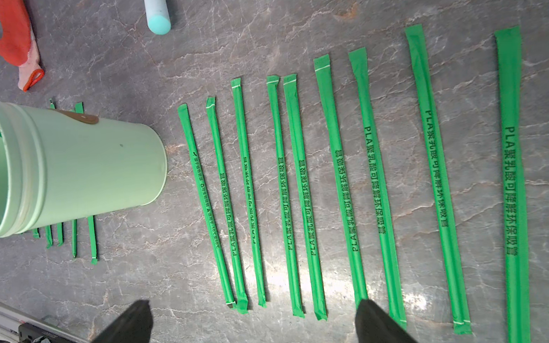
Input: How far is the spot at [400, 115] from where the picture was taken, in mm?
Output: 220 mm
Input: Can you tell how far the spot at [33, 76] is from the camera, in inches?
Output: 14.8 in
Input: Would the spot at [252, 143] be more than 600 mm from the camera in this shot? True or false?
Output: false
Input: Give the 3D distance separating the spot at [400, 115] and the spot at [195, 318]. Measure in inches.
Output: 12.4 in
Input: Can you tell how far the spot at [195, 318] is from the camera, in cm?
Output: 29.6 cm
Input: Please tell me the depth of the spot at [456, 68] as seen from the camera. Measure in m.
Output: 0.207 m
